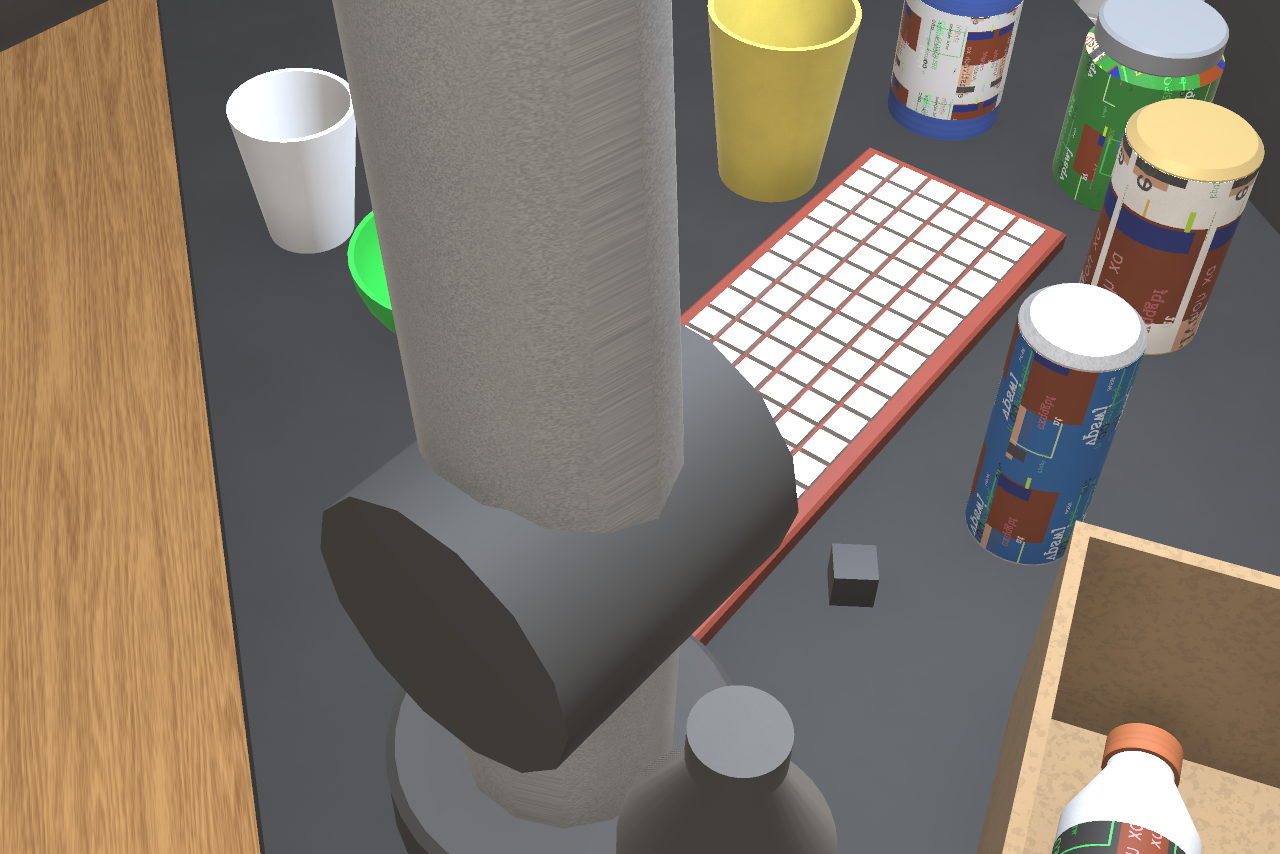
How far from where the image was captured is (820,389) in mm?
771

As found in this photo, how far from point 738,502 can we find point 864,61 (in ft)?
1.913

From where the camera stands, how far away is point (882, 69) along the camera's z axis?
0.999 metres

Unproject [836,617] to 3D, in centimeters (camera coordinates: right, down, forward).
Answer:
(8.9, 8.6, 69.4)

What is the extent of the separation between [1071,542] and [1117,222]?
0.261 m

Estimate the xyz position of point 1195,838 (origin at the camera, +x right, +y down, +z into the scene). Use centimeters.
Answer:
(20.6, 15.3, 57.2)

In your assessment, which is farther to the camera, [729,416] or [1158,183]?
[1158,183]

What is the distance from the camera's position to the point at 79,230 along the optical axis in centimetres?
233.1

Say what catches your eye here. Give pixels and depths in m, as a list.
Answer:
- can [1173,213]: 0.747 m

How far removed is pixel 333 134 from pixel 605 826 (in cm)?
40.3

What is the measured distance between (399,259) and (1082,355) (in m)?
0.323

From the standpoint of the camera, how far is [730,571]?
506 millimetres

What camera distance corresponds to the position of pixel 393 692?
66.1 centimetres

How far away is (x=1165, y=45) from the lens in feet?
2.697

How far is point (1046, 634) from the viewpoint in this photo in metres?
0.565

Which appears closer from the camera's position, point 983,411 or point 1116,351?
point 1116,351

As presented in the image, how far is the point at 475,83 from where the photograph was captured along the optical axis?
13.96 inches

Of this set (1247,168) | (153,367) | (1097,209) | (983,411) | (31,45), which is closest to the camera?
(1247,168)
